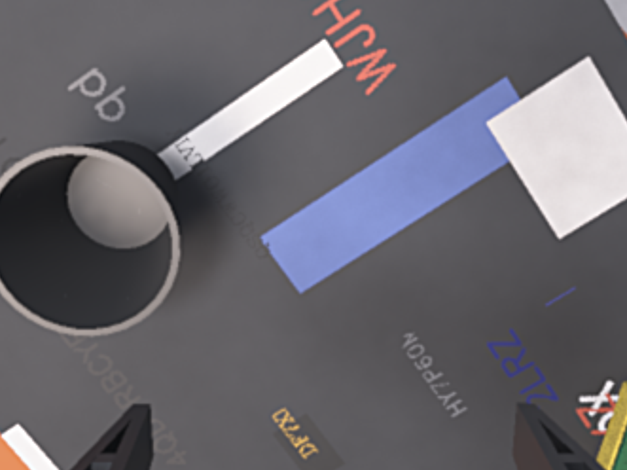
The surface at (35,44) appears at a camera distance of 393 mm.
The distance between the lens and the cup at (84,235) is 418 mm.
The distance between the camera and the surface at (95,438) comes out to 463 mm.
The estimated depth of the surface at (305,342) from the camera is 444 mm.
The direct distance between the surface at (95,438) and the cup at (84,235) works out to 124 mm.
